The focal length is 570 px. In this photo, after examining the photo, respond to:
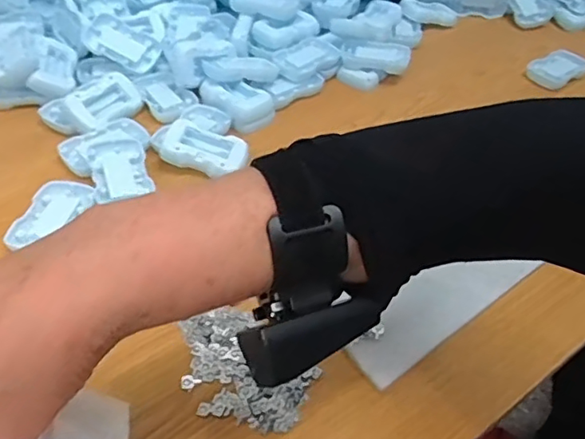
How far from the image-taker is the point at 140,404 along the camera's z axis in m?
0.42

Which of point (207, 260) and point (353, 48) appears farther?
point (353, 48)

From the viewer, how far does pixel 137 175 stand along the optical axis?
57.7 cm

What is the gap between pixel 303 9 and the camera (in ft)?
2.60

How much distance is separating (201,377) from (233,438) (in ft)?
0.18

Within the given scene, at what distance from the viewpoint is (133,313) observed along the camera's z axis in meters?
0.23

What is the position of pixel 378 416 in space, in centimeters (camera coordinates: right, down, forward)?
(6.4, 14.5, 41.6)

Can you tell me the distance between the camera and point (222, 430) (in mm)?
405

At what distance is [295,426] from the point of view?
40.9 cm

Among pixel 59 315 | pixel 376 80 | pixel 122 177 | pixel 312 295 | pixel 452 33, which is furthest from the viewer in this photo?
pixel 452 33

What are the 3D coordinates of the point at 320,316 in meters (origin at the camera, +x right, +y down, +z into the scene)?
(0.014, 0.047, 0.276)

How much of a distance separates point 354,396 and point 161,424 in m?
0.14

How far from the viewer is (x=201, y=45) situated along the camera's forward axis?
27.17 inches

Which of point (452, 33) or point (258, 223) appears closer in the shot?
point (258, 223)

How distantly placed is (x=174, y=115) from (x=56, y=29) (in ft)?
0.85

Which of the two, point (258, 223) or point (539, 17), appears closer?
point (258, 223)

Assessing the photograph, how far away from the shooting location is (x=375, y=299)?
296mm

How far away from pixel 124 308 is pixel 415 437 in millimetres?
264

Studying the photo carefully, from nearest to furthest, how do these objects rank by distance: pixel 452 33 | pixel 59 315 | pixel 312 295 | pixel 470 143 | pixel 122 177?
pixel 59 315 < pixel 312 295 < pixel 470 143 < pixel 122 177 < pixel 452 33

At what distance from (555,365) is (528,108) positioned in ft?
0.83

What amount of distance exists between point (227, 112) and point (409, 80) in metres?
0.25

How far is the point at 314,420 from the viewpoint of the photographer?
41.3 cm

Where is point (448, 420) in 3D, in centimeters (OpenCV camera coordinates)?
(11.5, 14.7, 41.2)
